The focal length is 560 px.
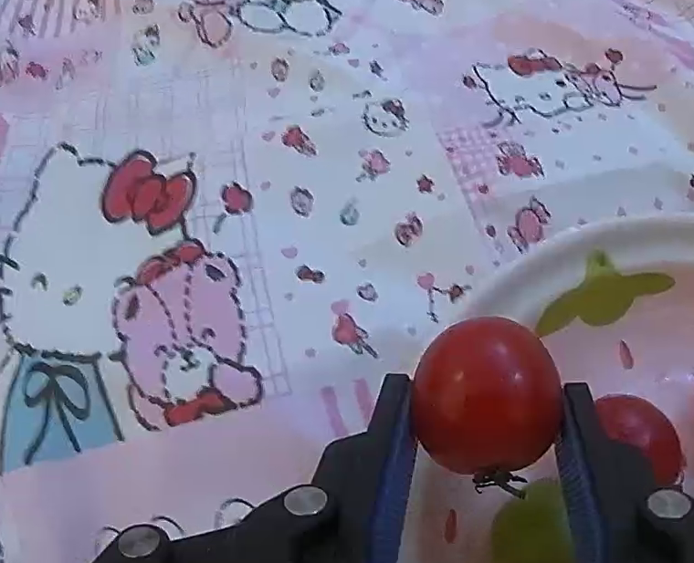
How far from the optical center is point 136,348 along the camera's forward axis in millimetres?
162

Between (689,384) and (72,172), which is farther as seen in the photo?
(72,172)

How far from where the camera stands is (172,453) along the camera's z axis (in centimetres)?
14.9

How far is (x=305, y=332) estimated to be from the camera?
0.533 feet

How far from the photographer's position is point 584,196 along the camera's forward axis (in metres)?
0.17

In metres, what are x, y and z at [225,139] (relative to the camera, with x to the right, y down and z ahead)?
(-0.049, -0.053, 0.209)

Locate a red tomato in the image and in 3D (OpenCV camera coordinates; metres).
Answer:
(486, 376), at (0.026, 0.018, 0.102)

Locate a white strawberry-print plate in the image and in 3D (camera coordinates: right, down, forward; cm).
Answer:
[661, 238], at (10.0, -1.3, 15.9)

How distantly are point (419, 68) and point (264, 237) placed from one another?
102mm

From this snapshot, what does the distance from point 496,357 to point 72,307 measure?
0.14 metres

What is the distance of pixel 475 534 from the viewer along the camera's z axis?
0.454 feet

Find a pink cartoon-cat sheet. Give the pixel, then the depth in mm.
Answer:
[204, 79], 229 mm

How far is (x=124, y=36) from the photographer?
25.0 cm

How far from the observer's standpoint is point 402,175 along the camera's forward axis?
0.19 metres

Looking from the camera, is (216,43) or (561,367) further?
(216,43)

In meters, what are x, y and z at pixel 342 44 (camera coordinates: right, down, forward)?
(-0.005, -0.106, 0.238)

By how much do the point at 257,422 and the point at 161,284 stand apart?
0.183 feet

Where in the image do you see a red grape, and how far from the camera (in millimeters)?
(638, 426), 130 millimeters

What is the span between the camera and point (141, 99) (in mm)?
228

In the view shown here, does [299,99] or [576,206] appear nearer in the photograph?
[576,206]

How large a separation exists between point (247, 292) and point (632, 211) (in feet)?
0.41
